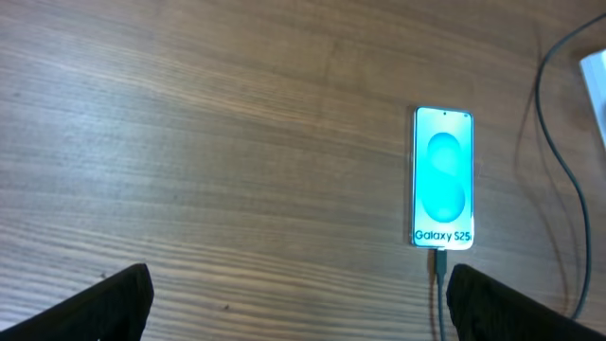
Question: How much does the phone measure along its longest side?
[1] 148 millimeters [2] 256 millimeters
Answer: [1] 148 millimeters

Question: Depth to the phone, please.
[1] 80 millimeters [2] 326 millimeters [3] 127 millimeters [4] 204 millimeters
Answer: [2] 326 millimeters

